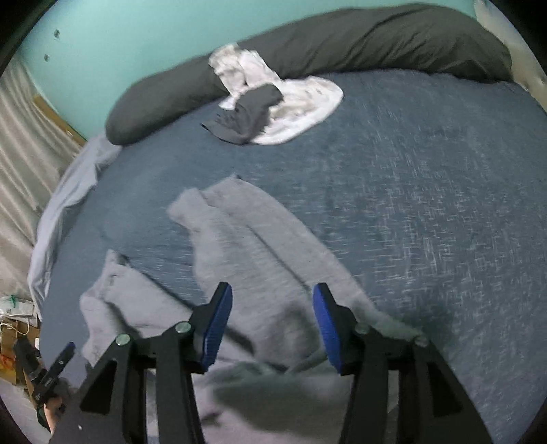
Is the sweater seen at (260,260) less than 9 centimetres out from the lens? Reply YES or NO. NO
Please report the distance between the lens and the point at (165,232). 33.5 centimetres
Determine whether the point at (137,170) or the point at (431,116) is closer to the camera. The point at (431,116)
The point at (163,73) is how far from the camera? 65.0 centimetres
